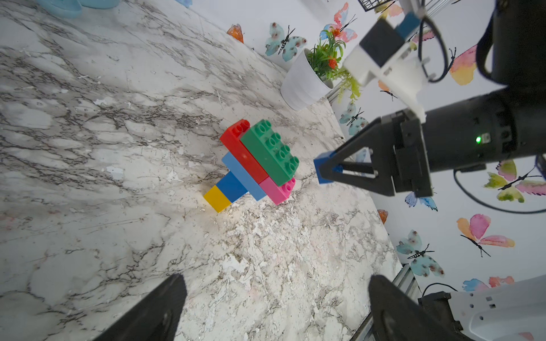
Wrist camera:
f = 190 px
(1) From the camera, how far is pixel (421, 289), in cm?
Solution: ~65.9 centimetres
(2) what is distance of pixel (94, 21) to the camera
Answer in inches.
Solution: ~10.7 inches
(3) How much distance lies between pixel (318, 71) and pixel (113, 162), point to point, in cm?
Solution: ~49.8 centimetres
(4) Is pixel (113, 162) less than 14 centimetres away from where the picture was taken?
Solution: no
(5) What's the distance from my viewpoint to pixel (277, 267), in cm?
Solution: ~30.8 centimetres
